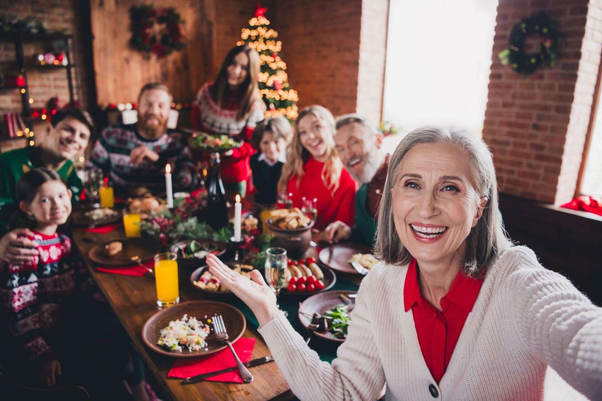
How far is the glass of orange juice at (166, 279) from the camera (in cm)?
151.6
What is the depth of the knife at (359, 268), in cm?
174.7
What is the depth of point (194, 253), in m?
1.887
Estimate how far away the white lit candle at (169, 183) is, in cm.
227.5
